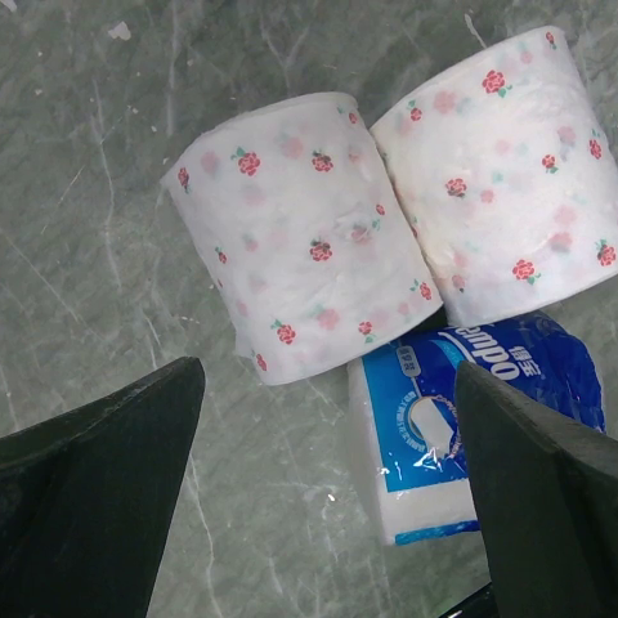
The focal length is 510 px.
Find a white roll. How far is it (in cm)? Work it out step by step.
Location: (505, 173)
Edge pixels: (459, 64), (558, 301)
Apparent span = sqrt((558 - 459)^2 + (301 - 64)^2) = 257 px
Physical span ≈ 11.2 cm
Depth = focal length * physical span / apparent span = 510 * 11.2 / 257 = 22.2 cm
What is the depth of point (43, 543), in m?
0.07
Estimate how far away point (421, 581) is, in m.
0.34
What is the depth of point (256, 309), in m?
0.23
